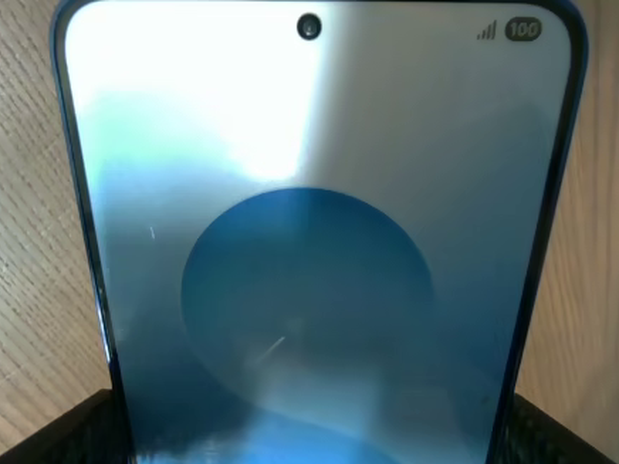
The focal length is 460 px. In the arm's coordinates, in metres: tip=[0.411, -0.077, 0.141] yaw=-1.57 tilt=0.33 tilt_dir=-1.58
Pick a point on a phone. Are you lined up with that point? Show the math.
Phone: pixel (318, 142)
Spot straight below the gripper: (309, 419)
Offset right in the picture ≈ 0.001 m
Offset up in the picture ≈ 0.057 m
Picture right, in the arm's axes = (cos(yaw), sin(yaw)) = (cos(-1.57), sin(-1.57)) = (0.001, -1.000)
Picture up, in the arm's axes = (-sin(yaw), cos(yaw)) = (1.000, 0.001)
Move = offset right × picture right + offset up × picture up = 0.001 × (0.001, -1.000) + 0.057 × (1.000, 0.001) = (0.057, -0.001) m
Goal = tip + move = (0.411, -0.077) + (0.057, -0.001) = (0.468, -0.078) m
Length of the move = √(0.057² + (-0.001)²) = 0.057 m
Lined up (within 0.02 m)? 0.057 ≥ 0.02, so no
